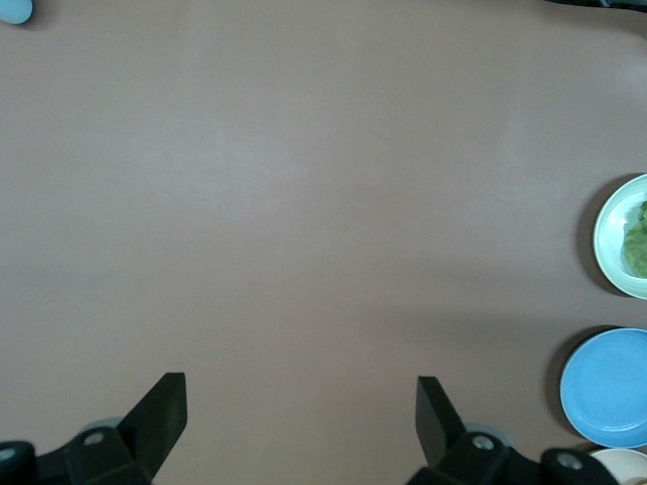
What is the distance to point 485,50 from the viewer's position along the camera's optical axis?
23.70 inches

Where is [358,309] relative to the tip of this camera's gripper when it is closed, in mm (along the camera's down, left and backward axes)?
(40, -62, -476)

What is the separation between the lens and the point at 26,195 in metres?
0.64

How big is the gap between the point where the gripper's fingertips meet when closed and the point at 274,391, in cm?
52.9

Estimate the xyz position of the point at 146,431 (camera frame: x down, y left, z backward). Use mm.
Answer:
(57, 56, -120)

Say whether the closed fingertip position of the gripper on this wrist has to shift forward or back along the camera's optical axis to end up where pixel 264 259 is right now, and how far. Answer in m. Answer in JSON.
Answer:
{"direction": "forward", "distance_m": 0.474}

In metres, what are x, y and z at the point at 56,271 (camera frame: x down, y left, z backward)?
(0.041, 0.454, -0.651)

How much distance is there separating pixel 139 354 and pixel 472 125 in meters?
0.66

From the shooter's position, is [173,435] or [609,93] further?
[609,93]

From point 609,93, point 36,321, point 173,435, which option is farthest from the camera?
point 36,321

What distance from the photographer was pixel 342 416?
0.66 m

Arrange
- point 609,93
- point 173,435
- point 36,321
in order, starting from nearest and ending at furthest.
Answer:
point 173,435, point 609,93, point 36,321

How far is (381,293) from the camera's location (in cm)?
63.7

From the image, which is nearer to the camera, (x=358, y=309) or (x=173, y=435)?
(x=173, y=435)

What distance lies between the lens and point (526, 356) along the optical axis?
0.64 metres

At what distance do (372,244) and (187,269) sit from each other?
30.6cm

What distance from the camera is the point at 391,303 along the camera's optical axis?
638 mm

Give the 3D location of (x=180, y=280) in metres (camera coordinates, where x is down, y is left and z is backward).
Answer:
(0.055, 0.242, -0.646)

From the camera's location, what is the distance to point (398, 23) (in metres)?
0.60

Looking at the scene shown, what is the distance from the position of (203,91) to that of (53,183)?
0.29 metres

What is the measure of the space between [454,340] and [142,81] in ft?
2.15

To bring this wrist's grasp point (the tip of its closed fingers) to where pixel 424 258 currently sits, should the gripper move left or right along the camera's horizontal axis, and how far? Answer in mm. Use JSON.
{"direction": "right", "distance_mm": 167}

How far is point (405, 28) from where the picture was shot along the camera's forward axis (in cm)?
60.3

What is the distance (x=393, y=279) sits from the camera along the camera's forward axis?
2.083ft

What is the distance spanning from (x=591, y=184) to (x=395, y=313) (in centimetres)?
37.1

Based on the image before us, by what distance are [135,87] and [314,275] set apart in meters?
0.42
